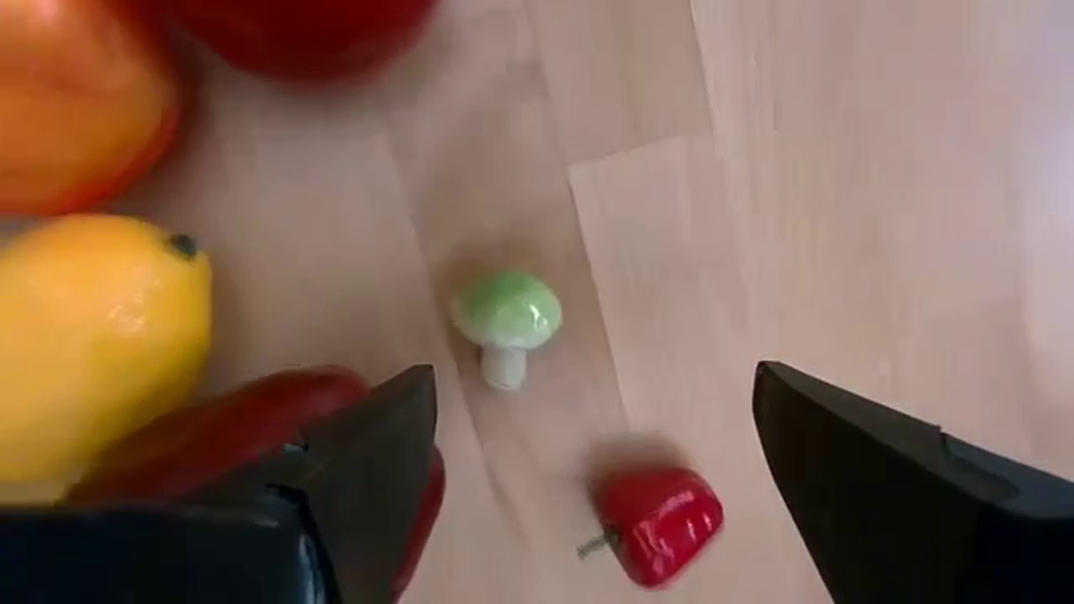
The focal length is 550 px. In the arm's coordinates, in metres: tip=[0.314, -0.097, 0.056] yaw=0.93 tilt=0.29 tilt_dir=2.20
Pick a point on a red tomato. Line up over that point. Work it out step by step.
Red tomato: pixel (311, 39)
Going straight down, the gripper lands at: (550, 342)
Offset right in the picture: about -0.056 m
Offset up in the picture: about 0.072 m
Picture right, in the arm's axes = (cos(yaw), sin(yaw)) = (cos(0.93), sin(0.93)) = (0.598, 0.802)
Picture up, in the arm's axes = (-sin(yaw), cos(yaw)) = (-0.802, 0.598)
Move = offset right * picture right + offset up * picture up = -0.056 * (0.598, 0.802) + 0.072 * (-0.802, 0.598) = (-0.091, -0.002) m
Goal = tip + move = (0.314, -0.097) + (-0.091, -0.002) = (0.223, -0.099) m
Distance to move = sqrt((-0.091)^2 + (-0.002)^2) = 0.091 m
Lined up to begin with (within 0.02 m)? 0.091 >= 0.02, so no
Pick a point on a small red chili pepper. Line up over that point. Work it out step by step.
Small red chili pepper: pixel (658, 504)
Going straight down, the gripper lands at: (550, 342)
Offset right in the picture: about 0.031 m
Offset up in the picture: about -0.047 m
Picture right, in the arm's axes = (cos(yaw), sin(yaw)) = (cos(0.93), sin(0.93)) = (0.598, 0.802)
Picture up, in the arm's axes = (-sin(yaw), cos(yaw)) = (-0.802, 0.598)
Move = offset right * picture right + offset up * picture up = 0.031 * (0.598, 0.802) + (-0.047) * (-0.802, 0.598) = (0.056, -0.003) m
Goal = tip + move = (0.314, -0.097) + (0.056, -0.003) = (0.370, -0.100) m
Distance to move = sqrt(0.056^2 + (-0.003)^2) = 0.056 m
Lined up to begin with (within 0.02 m)? 0.056 >= 0.02, so no
